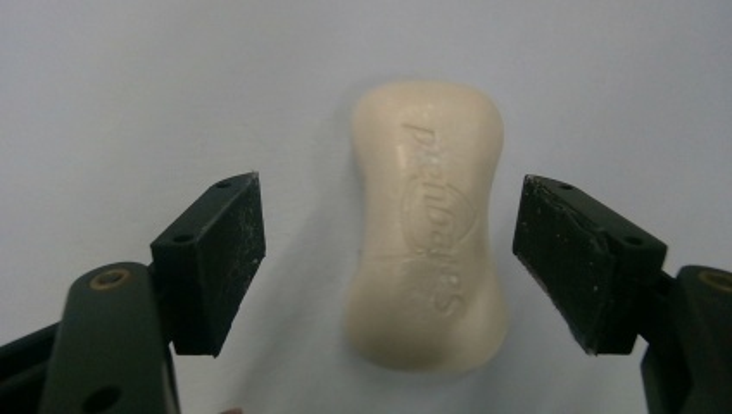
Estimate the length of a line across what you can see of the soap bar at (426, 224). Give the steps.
True span ≈ 8.7 cm
Endpoints: (426, 81), (426, 370)
Span in pixels = 370 - 81 = 289 px
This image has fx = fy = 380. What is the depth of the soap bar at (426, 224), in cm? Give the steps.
Distance = focal length · true span / span in pixels = 380 · 8.7 / 289 = 11.4 cm
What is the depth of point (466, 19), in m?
0.153
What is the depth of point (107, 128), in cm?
14.2
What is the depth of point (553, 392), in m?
0.135
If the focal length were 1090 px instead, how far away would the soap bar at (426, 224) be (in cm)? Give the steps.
Distance = focal length · true span / span in pixels = 1090 · 8.7 / 289 = 32.8 cm
